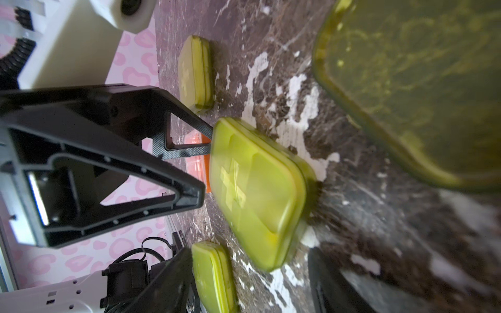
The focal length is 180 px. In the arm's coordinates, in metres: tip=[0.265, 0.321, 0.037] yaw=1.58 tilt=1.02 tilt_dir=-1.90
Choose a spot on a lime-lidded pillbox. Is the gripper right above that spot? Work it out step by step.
Lime-lidded pillbox: pixel (263, 180)
Spot straight below the gripper: (263, 250)
Offset right in the image: about -0.002 m
Offset up in the image: about 0.037 m
Image right, in the arm's axes = (cos(yaw), sin(yaw)) = (cos(1.58), sin(1.58)) = (-0.009, 1.000)
Image up, in the arm's axes = (-sin(yaw), cos(yaw)) = (-1.000, -0.009)
Move = offset right * image right + offset up * image up = -0.002 * (-0.009, 1.000) + 0.037 * (-1.000, -0.009) = (-0.037, -0.002) m
New position = tip + move = (0.265, 0.321) + (-0.037, -0.002) = (0.228, 0.319) m
Distance to move = sqrt((-0.037)^2 + (-0.002)^2) = 0.037 m
Lined up (within 0.02 m)? 0.037 >= 0.02, so no
